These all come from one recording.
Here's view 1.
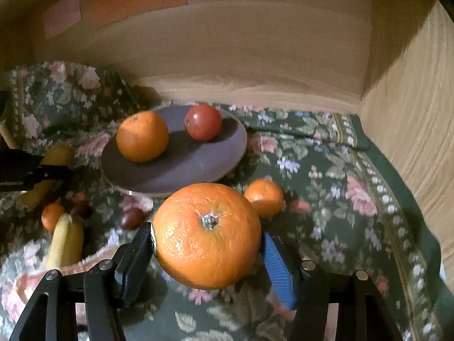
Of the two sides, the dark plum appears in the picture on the left.
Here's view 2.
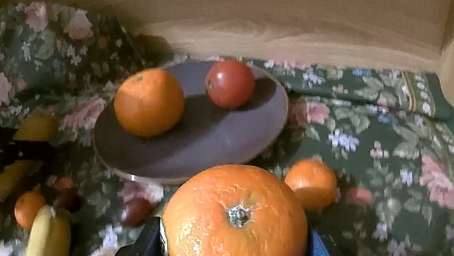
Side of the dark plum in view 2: left.
